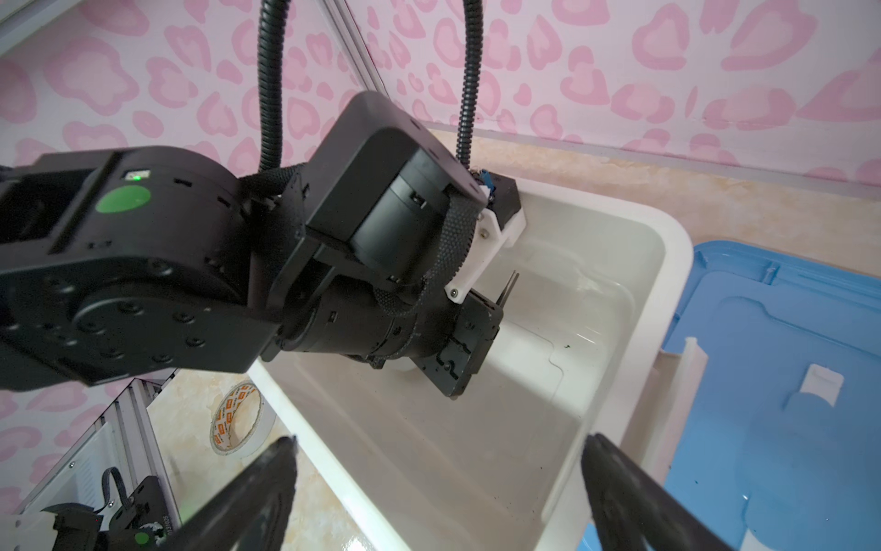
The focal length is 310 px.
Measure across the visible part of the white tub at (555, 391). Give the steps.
Real size ≈ 22.7 cm
Edges: (344, 505), (690, 263)
Size in the image = √((690 - 344)² + (505 - 263)²) = 422 px
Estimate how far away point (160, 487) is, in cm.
43.2
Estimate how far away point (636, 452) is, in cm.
13.9
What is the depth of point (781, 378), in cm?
25.8
